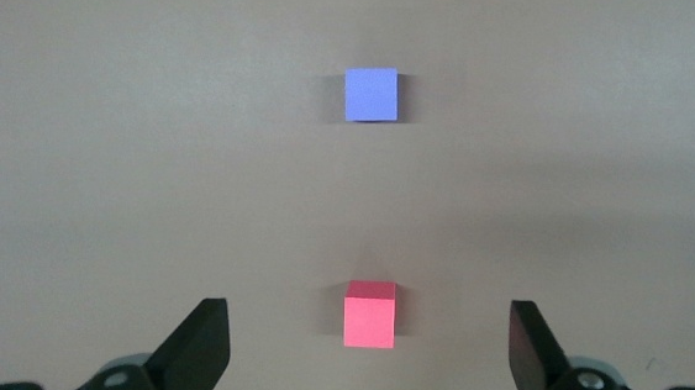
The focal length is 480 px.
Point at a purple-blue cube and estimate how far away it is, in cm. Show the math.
Location: (372, 87)
Edge pixels: (371, 68), (371, 121)
Span in pixels = 121 - 68 = 53 px
Physical span ~ 6.2 cm
Distance = focal length * physical span / span in pixels = 480 * 6.2 / 53 = 56.2 cm
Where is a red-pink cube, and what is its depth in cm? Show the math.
Location: (368, 314)
Edge pixels: (368, 347), (370, 282)
Span in pixels = sqrt((370 - 368)**2 + (347 - 282)**2) = 65 px
Physical span ~ 7.8 cm
Distance = focal length * physical span / span in pixels = 480 * 7.8 / 65 = 57.6 cm
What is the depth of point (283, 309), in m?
0.64
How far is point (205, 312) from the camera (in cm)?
13.8
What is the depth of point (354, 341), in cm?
58.4
